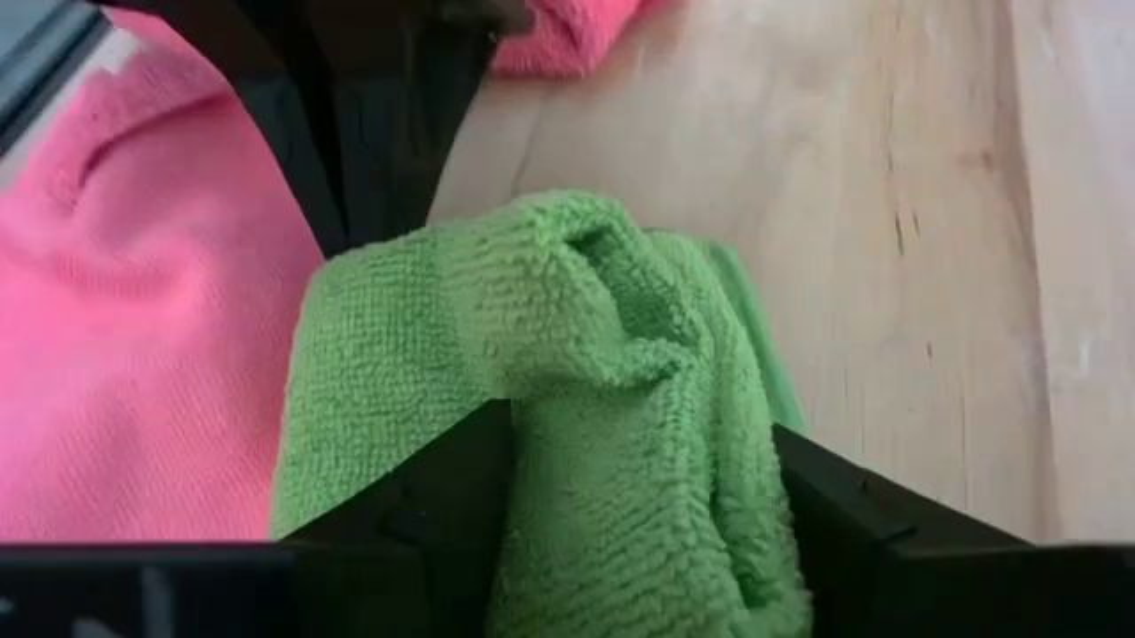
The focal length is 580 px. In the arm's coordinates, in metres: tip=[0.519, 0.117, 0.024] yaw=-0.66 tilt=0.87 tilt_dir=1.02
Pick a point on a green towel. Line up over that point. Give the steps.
Green towel: at (603, 408)
Going straight down, the gripper lands at: (617, 420)
Offset right in the image ≈ -0.002 m
Offset up in the image ≈ -0.005 m (measured parallel to the ground, though from here the point appears above the landing spot)
Image right, in the arm's axes = (cos(yaw), sin(yaw)) = (cos(-0.66), sin(-0.66)) = (0.790, -0.613)
Image up, in the arm's axes = (-sin(yaw), cos(yaw)) = (0.613, 0.790)
Move = offset right × image right + offset up × image up = -0.002 × (0.790, -0.613) + (-0.005) × (0.613, 0.790) = (-0.005, -0.003) m
New position = tip + move = (0.519, 0.117) + (-0.005, -0.003) = (0.514, 0.114) m
Length of the move = √((-0.005)² + (-0.003)²) = 0.006 m
Lined up before moving (within 0.02 m)? 0.006 < 0.02, so yes
